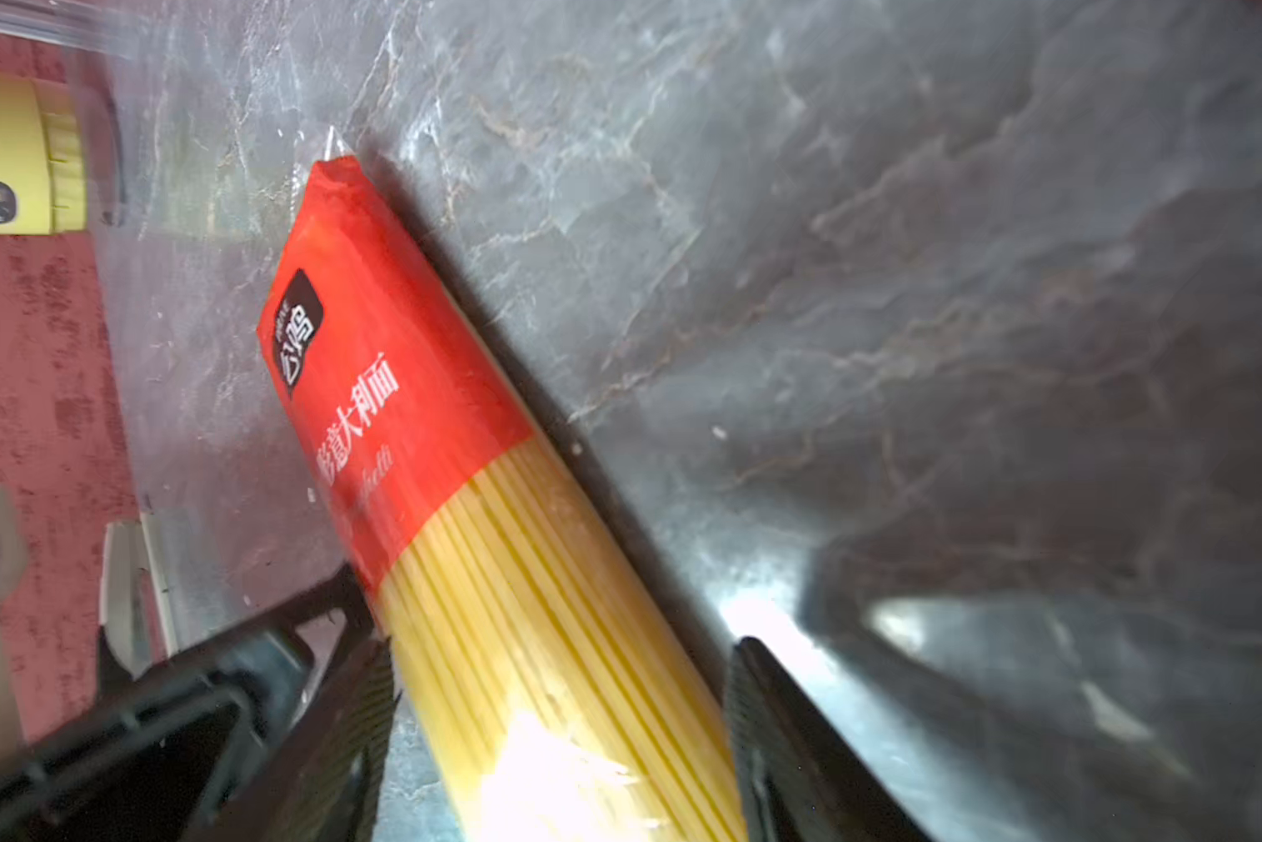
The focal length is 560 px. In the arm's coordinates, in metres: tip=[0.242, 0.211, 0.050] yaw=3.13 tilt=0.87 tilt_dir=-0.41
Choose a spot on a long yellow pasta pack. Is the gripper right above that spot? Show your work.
Long yellow pasta pack: pixel (564, 703)
Spot straight below the gripper: (676, 584)
Offset right in the picture ~ -0.008 m
Offset up in the picture ~ -0.016 m
Picture right, in the arm's axes = (cos(yaw), sin(yaw)) = (cos(3.13), sin(3.13)) = (-1.000, 0.012)
Picture up, in the arm's axes = (-sin(yaw), cos(yaw)) = (-0.012, -1.000)
Move = offset right * picture right + offset up * picture up = -0.008 * (-1.000, 0.012) + (-0.016) * (-0.012, -1.000) = (0.008, 0.016) m
Target = tip + move = (0.242, 0.211) + (0.008, 0.016) = (0.250, 0.227) m
Distance to move = sqrt(0.008**2 + 0.016**2) = 0.018 m
Lined up (within 0.02 m)? 0.018 < 0.02, so yes
